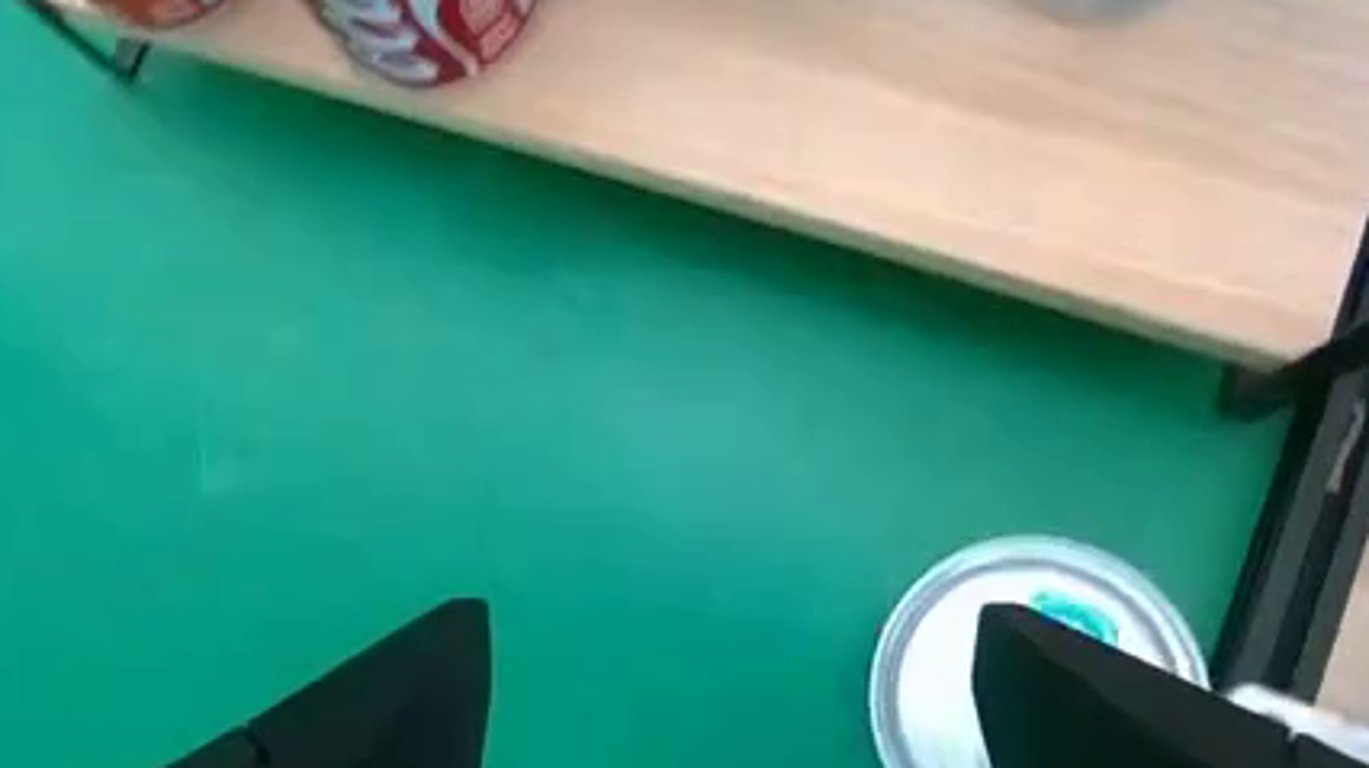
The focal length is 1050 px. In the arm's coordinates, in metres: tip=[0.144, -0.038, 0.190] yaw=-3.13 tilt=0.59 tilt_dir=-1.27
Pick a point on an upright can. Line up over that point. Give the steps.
Upright can: at (939, 702)
Spot straight below the gripper: (809, 672)
Error right in the image ≈ 0.025 m
Error up in the image ≈ -0.006 m
Image right, in the arm's axes = (cos(yaw), sin(yaw)) = (cos(-3.13), sin(-3.13)) = (-1.000, -0.012)
Image up, in the arm's axes = (-sin(yaw), cos(yaw)) = (0.012, -1.000)
Move = error right × image right + error up × image up = 0.025 × (-1.000, -0.012) + (-0.006) × (0.012, -1.000) = (-0.025, 0.006) m
New position = tip + move = (0.144, -0.038) + (-0.025, 0.006) = (0.119, -0.032) m
Length of the move = √((-0.025)² + 0.006²) = 0.026 m
Lined up to begin with (within 0.02 m)? 0.026 ≥ 0.02, so no
